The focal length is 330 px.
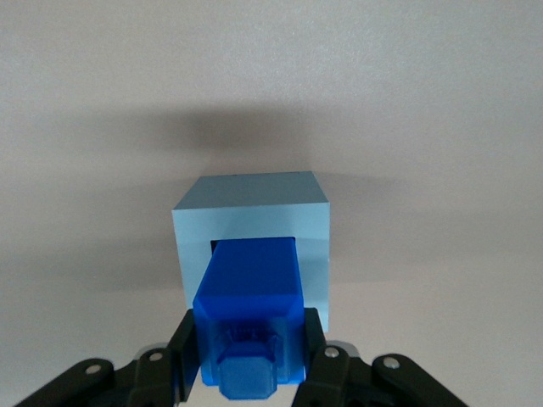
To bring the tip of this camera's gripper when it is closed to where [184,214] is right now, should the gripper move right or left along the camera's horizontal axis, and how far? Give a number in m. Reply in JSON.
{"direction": "left", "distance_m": 0.042}

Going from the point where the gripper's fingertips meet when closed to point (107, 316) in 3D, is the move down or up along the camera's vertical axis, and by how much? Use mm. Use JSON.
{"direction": "down", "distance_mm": 50}

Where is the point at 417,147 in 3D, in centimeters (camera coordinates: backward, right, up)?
(-25.4, 11.1, 4.4)

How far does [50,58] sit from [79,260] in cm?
16.0

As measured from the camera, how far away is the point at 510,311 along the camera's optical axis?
305mm

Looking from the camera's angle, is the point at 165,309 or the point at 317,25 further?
the point at 165,309

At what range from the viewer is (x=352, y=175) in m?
0.26

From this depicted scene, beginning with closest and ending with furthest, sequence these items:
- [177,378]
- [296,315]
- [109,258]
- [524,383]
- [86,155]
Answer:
[177,378]
[296,315]
[86,155]
[109,258]
[524,383]

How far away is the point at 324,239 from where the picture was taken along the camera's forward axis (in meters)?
0.19

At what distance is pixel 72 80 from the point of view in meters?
0.23

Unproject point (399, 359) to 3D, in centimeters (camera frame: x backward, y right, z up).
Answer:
(-9.8, 3.7, -4.7)

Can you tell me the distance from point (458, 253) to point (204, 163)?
0.752ft

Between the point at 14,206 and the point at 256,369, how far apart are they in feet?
0.83

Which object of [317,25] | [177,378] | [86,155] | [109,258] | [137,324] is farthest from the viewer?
[137,324]

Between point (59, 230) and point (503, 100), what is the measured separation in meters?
0.37

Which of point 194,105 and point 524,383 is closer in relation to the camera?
point 194,105

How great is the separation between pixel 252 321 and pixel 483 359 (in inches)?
11.97

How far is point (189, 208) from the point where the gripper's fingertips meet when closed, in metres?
0.07

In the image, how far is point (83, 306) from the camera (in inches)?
11.53

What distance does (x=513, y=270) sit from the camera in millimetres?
291

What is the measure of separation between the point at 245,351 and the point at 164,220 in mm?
170

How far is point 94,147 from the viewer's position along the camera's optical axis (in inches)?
9.78

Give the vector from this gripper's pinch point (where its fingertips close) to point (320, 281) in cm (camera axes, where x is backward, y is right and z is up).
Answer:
(-4.7, 3.7, 0.5)

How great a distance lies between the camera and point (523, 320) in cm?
30.8

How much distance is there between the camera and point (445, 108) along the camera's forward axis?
245 mm

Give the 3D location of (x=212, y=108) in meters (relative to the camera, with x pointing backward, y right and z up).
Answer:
(-0.241, -0.046, 0.070)

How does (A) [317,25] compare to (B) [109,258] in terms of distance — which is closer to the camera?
(A) [317,25]
